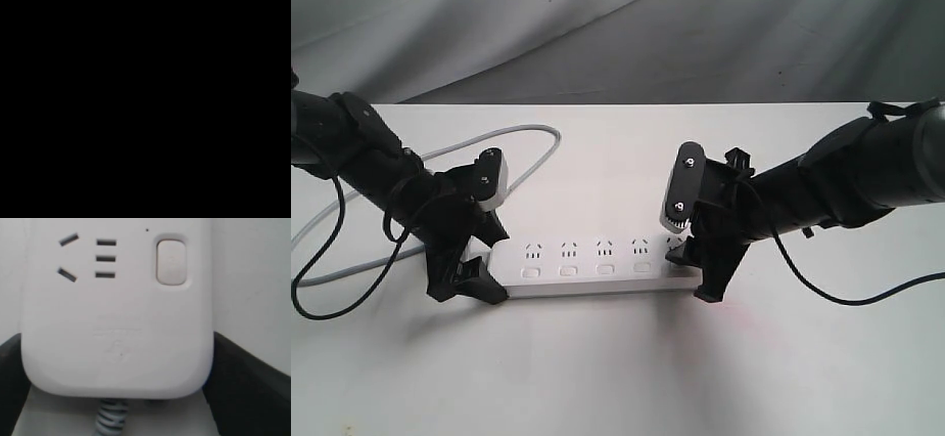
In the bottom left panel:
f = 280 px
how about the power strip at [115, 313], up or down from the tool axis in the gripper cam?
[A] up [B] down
[A]
